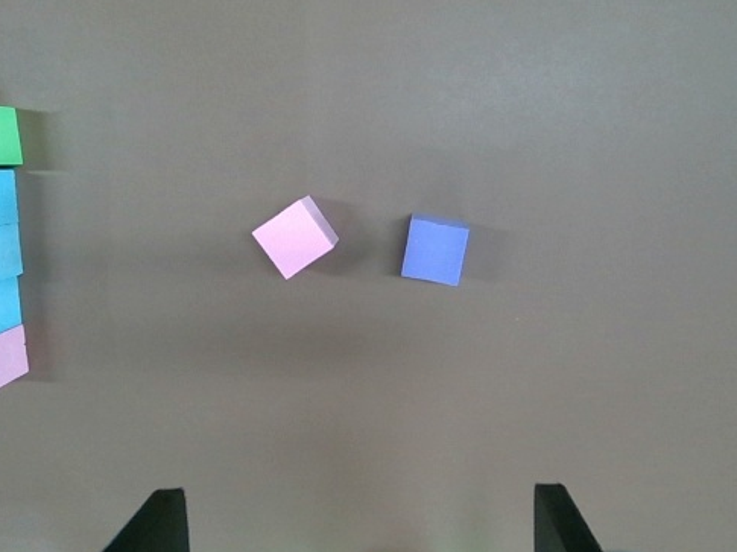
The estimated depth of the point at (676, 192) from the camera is 0.62m.
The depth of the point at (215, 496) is 0.74m.
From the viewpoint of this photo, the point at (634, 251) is 0.63m away.
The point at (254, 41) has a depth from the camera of 0.63m.
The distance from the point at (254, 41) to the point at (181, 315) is 0.32m.
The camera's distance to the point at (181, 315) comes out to 0.70m.
